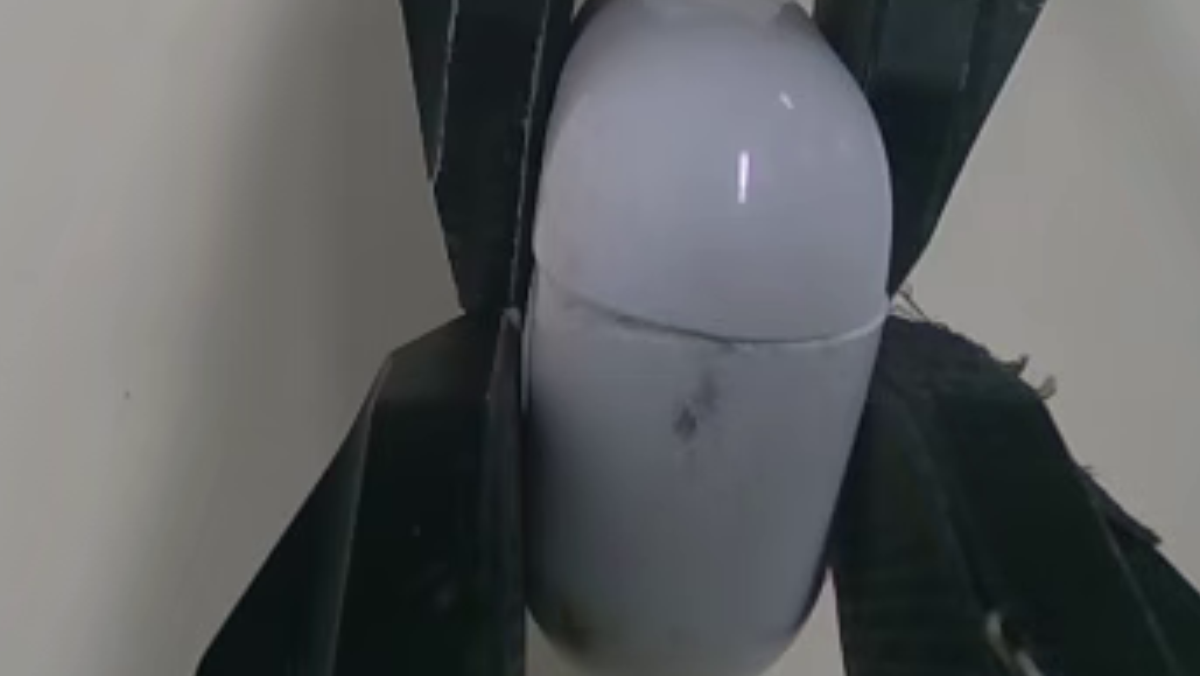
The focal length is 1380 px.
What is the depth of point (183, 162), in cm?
21.9
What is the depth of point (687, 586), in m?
0.076
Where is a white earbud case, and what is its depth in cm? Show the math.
Position in the image: (701, 341)
Edges: (531, 315), (880, 338)
Size in pixels = √((880 - 531)² + (338 - 315)²) = 350 px
Physical size ≈ 1.9 cm
Depth = focal length · physical size / size in pixels = 1380 · 1.9 / 350 = 7.5 cm
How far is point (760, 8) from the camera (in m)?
0.087
